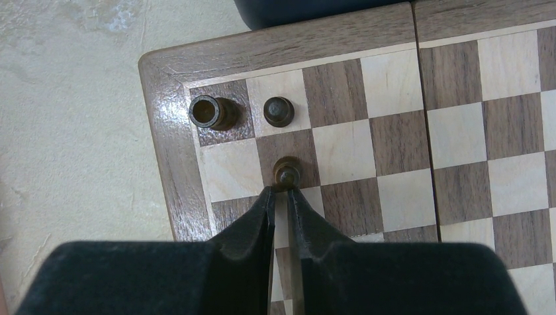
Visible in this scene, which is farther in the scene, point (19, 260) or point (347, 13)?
point (19, 260)

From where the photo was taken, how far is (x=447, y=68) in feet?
0.469

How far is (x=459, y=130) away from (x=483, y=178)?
1.14 inches

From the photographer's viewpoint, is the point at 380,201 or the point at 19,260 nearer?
the point at 380,201

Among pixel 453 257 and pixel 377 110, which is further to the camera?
pixel 377 110

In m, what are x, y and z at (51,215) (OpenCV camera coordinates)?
(-0.147, 0.038, 0.188)

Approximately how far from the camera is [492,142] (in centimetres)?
14.5

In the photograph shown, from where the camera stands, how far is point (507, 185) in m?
0.147

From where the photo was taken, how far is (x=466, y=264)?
3.2 cm

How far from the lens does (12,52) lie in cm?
17.9

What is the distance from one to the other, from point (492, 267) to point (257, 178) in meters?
0.127

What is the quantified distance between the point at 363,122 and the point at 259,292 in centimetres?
10.3

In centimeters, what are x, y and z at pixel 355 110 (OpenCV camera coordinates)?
(4.0, -2.4, 14.7)

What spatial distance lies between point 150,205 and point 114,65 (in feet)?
0.289

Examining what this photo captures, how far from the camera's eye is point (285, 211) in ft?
0.505

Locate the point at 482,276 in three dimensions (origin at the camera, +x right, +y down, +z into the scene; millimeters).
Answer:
(23, 13, 31)

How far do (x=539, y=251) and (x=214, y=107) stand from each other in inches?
7.26

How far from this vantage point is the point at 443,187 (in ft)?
0.487

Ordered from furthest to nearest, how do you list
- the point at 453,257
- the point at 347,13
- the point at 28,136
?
the point at 28,136 → the point at 347,13 → the point at 453,257

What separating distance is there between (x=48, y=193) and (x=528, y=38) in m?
0.289

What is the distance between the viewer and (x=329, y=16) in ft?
0.470

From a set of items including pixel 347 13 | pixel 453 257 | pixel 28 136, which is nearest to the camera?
pixel 453 257

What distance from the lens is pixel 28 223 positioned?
0.189 m
